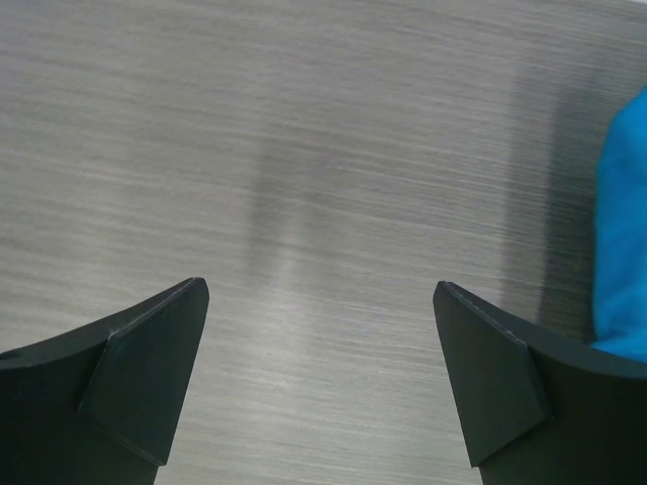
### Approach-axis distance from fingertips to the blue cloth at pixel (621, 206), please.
I'd say 71 mm.

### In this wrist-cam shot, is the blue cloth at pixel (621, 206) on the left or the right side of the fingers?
My answer: right.

